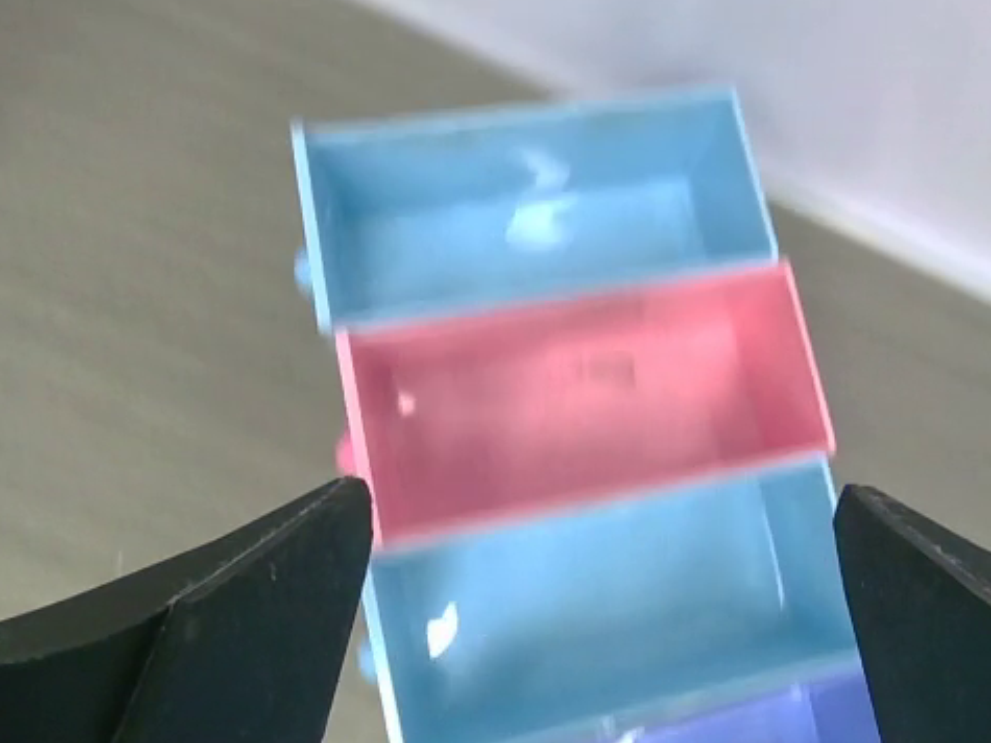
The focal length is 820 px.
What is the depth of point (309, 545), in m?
0.120
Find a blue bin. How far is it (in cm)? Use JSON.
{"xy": [441, 213], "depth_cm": 36.2}
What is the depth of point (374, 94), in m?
0.368
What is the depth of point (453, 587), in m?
0.335
